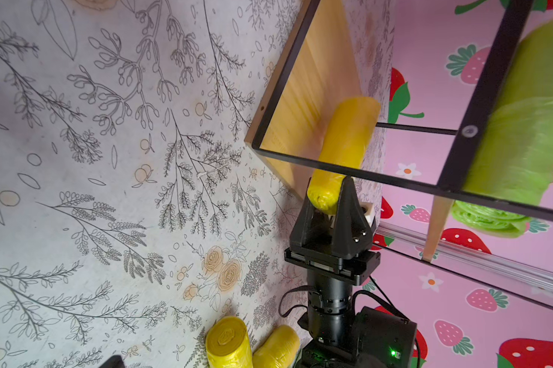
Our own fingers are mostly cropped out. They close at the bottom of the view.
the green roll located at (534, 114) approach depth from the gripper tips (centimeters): 12.8
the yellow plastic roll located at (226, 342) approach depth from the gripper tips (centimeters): 13.2
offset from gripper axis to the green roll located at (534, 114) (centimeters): right by 20.3; up by 7.2
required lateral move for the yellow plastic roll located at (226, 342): left
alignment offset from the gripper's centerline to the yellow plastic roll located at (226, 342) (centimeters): left by 2.2; down by 15.0
